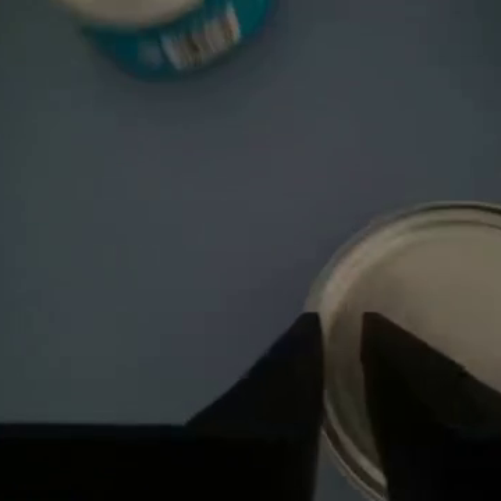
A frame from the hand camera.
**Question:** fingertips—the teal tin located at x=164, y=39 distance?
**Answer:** 12.1 cm

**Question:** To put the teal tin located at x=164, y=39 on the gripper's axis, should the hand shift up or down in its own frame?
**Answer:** up

